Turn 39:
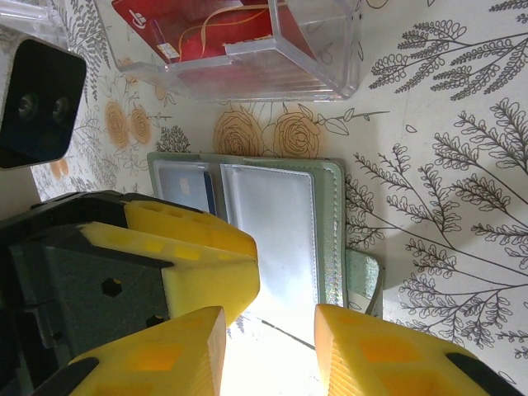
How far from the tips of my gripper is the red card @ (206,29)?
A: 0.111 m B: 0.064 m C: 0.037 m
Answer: A
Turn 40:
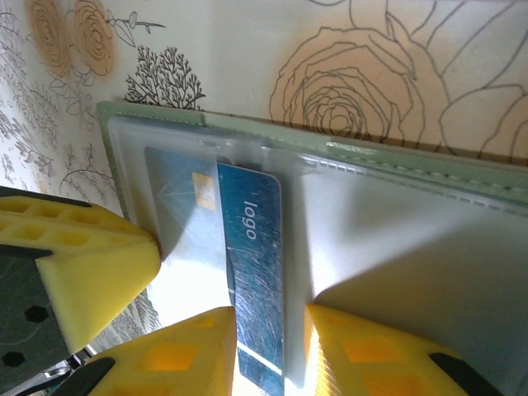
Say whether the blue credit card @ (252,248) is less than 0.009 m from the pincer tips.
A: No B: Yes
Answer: A
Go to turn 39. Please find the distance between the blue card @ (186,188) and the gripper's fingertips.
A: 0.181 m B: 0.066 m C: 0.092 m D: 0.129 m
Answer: D
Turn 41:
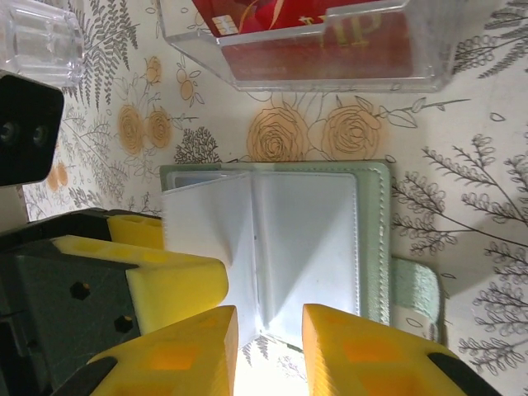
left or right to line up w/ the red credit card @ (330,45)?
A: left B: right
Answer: B
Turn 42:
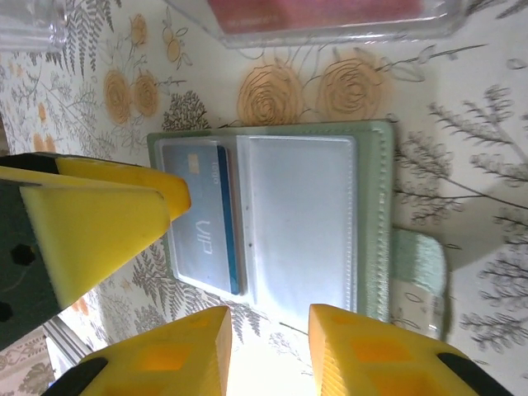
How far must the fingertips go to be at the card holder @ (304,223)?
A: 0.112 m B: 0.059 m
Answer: B
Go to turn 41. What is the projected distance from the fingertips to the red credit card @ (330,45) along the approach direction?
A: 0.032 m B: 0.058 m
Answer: B
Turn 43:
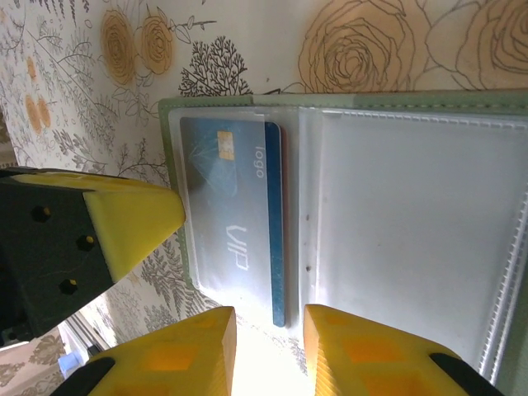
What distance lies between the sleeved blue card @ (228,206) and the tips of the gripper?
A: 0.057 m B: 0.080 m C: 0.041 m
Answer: A
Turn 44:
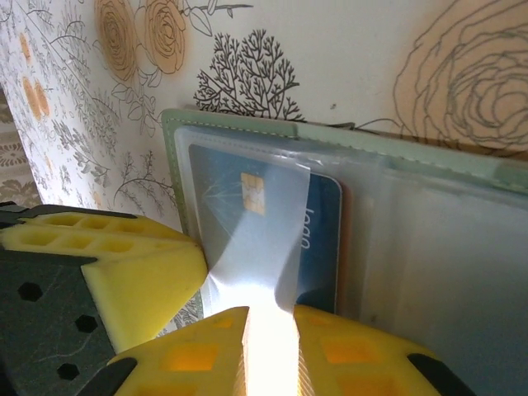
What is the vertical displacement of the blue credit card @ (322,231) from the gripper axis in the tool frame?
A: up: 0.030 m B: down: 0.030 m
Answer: A
